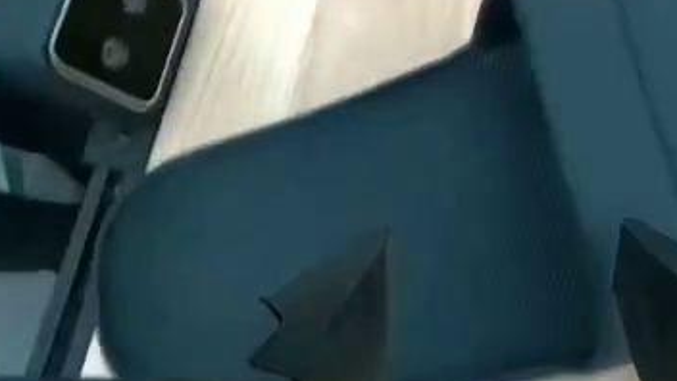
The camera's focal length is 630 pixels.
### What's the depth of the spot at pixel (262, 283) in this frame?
177mm

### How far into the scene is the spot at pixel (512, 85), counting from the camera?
166mm

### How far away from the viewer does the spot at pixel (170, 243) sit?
188mm

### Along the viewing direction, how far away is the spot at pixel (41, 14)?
183mm

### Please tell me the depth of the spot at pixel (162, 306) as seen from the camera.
185mm

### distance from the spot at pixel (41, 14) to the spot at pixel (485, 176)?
130mm

